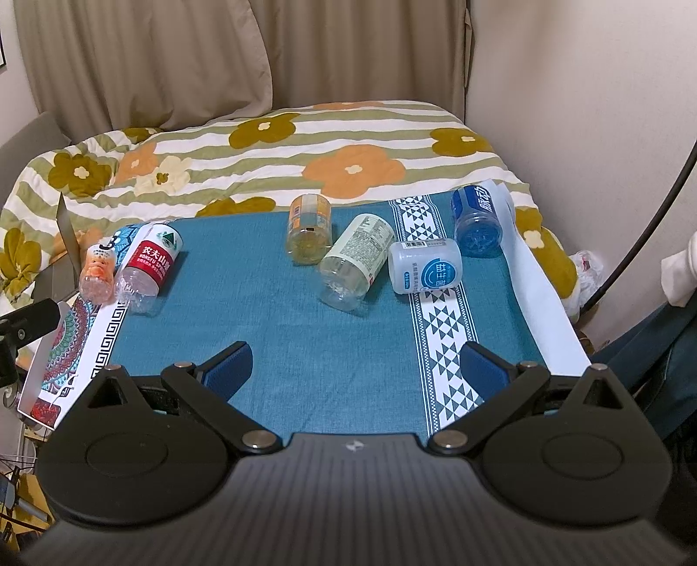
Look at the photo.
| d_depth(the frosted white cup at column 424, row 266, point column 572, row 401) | 27.9 cm. |
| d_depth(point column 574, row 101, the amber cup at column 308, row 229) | 26.4 cm. |
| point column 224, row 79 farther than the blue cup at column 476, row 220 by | 78.9 cm. |
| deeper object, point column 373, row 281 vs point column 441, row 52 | Point column 441, row 52. |
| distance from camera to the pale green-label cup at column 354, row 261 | 34.1 cm. |
